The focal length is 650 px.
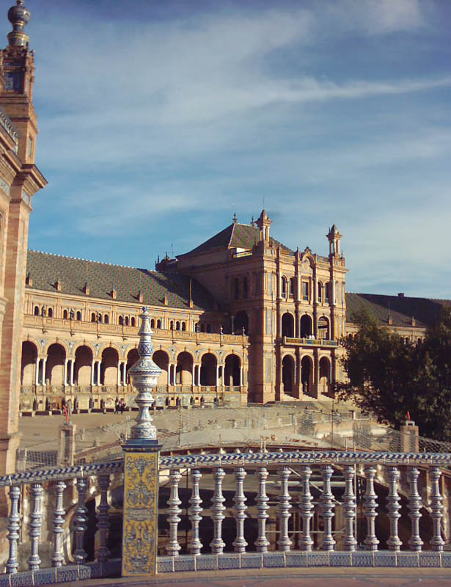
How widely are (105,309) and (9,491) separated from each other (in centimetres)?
5073

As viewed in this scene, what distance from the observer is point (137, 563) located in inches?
272

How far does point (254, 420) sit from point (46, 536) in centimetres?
1334

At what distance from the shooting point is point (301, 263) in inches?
2736

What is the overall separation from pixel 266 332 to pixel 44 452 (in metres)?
47.2

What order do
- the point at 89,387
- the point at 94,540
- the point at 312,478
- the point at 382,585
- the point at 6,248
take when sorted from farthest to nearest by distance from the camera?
the point at 89,387
the point at 312,478
the point at 94,540
the point at 6,248
the point at 382,585

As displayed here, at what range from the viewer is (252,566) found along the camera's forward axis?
7258 mm

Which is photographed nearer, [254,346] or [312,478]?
[312,478]

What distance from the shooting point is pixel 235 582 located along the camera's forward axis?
6.85 m

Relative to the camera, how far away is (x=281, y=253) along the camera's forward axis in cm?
6825

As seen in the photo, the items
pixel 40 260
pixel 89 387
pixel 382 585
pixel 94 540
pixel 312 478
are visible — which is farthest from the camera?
pixel 40 260

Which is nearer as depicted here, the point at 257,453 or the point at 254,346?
the point at 257,453

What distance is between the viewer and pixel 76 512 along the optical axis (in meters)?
7.11

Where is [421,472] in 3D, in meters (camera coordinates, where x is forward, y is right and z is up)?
(22.20, 6.72, -6.13)

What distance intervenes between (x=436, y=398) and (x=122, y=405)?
18.9 m

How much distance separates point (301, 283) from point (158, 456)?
63107 mm

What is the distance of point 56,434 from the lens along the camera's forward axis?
28766 millimetres

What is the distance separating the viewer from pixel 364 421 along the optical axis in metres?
35.2

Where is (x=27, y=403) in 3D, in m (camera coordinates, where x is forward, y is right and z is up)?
(40.78, -12.48, -6.91)

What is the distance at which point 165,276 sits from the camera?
69625 mm

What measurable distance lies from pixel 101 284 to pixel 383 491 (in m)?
38.4

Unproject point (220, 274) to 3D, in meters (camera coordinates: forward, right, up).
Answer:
(70.38, -0.56, 2.11)
